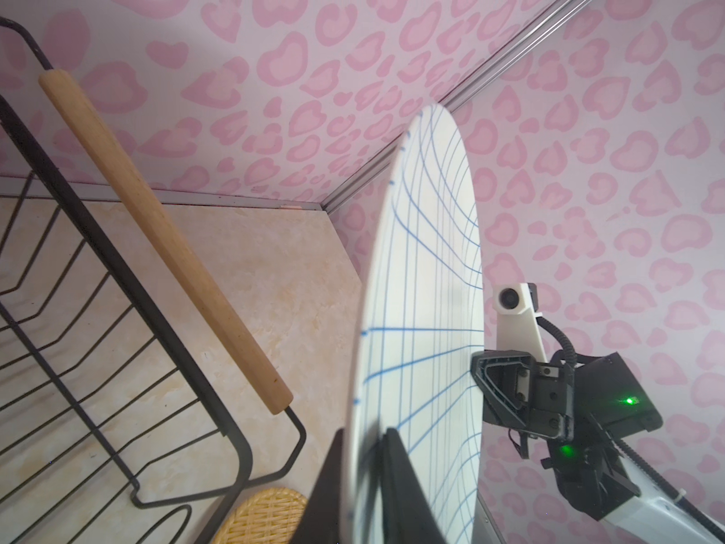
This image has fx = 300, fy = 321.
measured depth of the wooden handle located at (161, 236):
0.198 m.
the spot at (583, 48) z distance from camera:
0.590 m.
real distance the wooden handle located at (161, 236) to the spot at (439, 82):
0.615 m.
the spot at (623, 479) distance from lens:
0.320 m.
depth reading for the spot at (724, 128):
0.529 m.
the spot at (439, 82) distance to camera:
0.622 m.
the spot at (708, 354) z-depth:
0.579 m.
